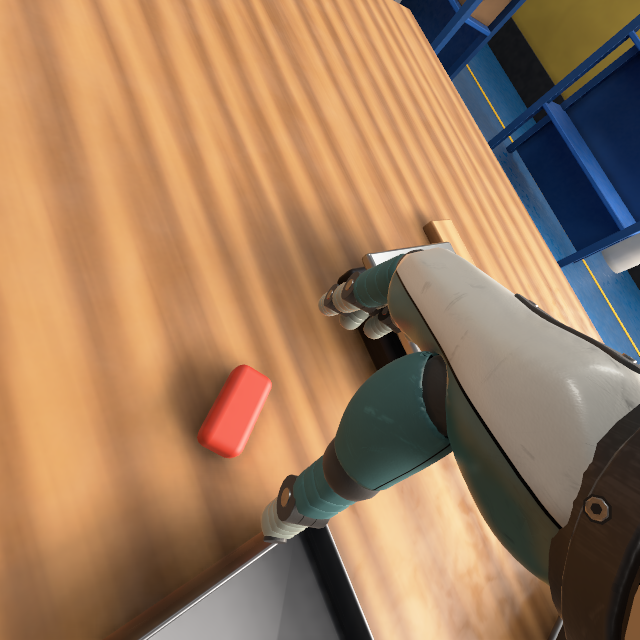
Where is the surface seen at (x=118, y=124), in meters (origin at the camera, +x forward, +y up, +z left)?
(0.303, 0.160, 0.165)

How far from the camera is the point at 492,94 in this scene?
149.53 inches

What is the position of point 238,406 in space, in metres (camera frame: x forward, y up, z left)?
(0.243, -0.057, 0.054)

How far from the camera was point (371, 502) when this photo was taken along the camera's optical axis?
0.295 metres

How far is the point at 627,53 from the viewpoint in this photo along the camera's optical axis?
263.6 cm

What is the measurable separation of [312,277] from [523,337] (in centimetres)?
28.1

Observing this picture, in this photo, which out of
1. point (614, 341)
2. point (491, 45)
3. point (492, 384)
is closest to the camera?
point (492, 384)

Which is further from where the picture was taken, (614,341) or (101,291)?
(614,341)

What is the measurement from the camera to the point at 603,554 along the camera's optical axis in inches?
2.08

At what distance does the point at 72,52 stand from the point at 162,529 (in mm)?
372

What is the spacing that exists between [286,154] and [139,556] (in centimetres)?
37.6

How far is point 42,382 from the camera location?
0.688 feet

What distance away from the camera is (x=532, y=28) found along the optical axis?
420.9cm

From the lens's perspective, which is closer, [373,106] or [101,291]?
[101,291]

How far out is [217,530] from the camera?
229 mm

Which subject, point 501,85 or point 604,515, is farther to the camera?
point 501,85

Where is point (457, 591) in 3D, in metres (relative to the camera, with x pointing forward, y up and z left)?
(0.307, -0.225, -0.114)

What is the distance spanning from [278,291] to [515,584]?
1.145 ft

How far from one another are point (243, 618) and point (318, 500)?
0.149 metres

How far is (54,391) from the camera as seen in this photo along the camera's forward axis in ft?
0.692

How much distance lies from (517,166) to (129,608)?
3.972 metres

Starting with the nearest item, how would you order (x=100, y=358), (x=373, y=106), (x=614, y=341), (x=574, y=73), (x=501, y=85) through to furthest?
(x=100, y=358)
(x=373, y=106)
(x=574, y=73)
(x=614, y=341)
(x=501, y=85)

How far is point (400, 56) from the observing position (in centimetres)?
69.7
